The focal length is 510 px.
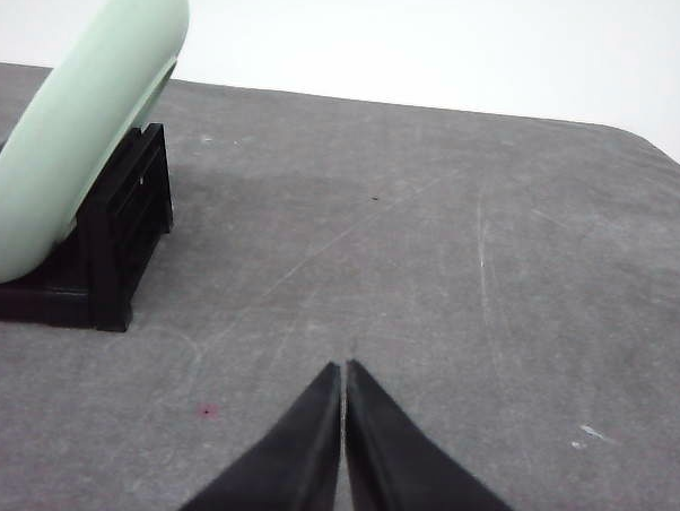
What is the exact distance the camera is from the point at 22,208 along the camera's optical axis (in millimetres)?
208

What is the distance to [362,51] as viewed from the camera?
648 mm

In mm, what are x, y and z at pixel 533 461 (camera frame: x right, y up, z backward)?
(92, -98, -244)

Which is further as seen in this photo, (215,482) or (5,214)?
(5,214)

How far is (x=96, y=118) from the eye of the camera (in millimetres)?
210

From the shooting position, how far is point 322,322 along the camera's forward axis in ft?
1.019

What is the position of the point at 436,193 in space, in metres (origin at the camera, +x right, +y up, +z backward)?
(0.090, 0.058, -0.477)

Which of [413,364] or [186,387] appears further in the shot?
[413,364]

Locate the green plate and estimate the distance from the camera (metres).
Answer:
(73,145), 0.207 metres

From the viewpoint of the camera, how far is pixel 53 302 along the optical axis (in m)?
0.276

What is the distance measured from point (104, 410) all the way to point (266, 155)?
32.0 cm

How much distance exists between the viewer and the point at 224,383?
0.263 meters

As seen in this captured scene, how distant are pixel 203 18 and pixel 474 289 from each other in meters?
0.492

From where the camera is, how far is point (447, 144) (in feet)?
1.933

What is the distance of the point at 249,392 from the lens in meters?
0.260

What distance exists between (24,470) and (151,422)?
0.172 ft

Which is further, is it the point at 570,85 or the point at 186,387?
the point at 570,85

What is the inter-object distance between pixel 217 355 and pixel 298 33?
48.8 centimetres
